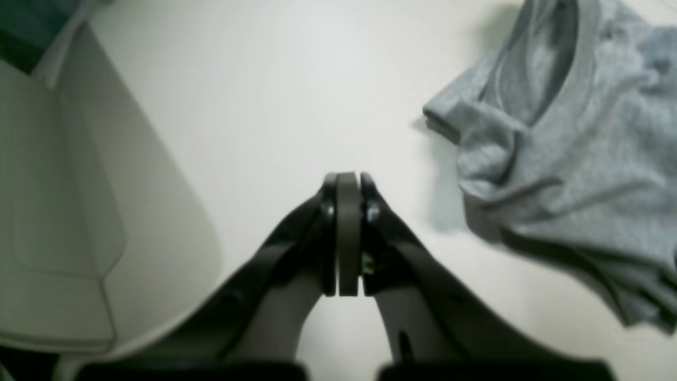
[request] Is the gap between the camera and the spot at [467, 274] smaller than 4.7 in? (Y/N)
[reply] N
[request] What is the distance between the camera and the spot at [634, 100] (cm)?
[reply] 17.5
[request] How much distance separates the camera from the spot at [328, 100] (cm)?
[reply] 30.9
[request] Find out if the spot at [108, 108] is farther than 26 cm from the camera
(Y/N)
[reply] Y
